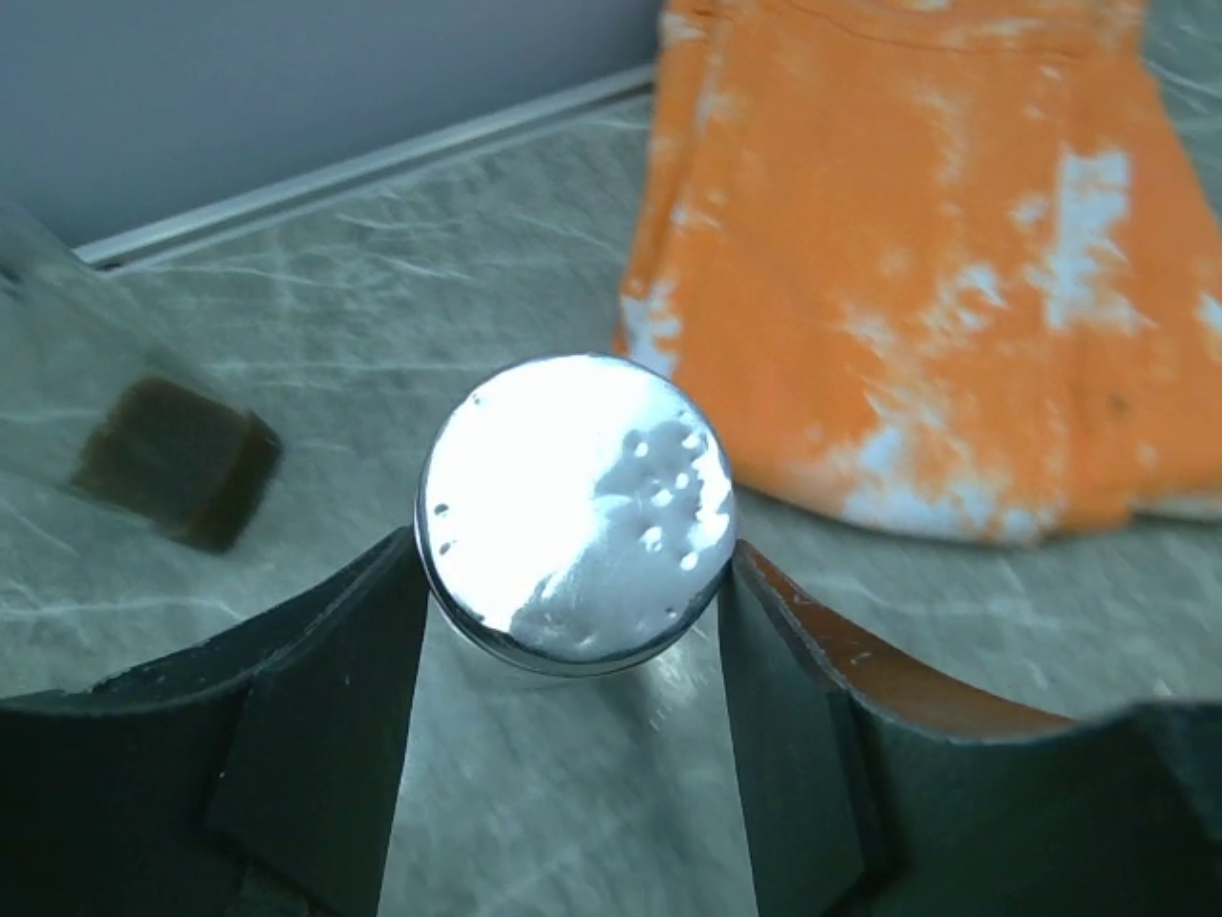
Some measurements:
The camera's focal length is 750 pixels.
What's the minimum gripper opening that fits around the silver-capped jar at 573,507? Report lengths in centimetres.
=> 6 cm, roughly.
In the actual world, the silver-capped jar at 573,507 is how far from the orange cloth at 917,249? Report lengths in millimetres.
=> They're about 231 mm apart.
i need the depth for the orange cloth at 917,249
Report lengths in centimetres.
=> Maybe 30 cm.
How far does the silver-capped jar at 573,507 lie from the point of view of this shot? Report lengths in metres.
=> Around 0.13 m.
